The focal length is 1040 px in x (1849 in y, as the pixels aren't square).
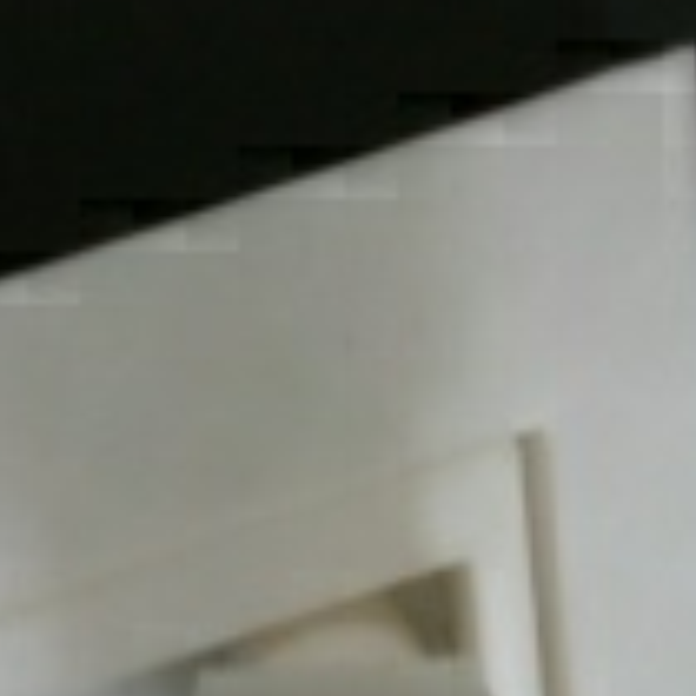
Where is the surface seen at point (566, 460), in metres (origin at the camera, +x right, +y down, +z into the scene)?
(0.024, 0.007, 0.115)

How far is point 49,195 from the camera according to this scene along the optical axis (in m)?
0.136

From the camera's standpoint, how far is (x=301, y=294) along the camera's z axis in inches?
4.36

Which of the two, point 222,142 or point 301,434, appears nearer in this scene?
point 301,434

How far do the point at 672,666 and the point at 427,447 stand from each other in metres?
0.031

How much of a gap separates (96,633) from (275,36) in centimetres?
5.1

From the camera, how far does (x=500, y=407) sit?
114 mm

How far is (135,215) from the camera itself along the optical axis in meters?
0.137

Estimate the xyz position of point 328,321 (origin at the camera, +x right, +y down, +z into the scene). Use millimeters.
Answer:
(-2, -2, 111)

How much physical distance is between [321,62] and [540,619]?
50mm

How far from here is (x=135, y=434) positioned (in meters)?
0.110

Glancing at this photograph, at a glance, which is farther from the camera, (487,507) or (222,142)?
(222,142)

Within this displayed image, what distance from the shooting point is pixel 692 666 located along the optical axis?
119 millimetres

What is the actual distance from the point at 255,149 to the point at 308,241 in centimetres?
3.0

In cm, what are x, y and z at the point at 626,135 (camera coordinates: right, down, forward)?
(3.0, -1.3, 11.4)

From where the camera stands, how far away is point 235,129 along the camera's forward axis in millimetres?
137

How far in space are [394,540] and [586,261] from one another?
0.087ft

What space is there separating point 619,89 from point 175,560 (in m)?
0.055

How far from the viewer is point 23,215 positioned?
135 millimetres

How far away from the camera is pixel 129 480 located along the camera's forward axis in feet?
0.361
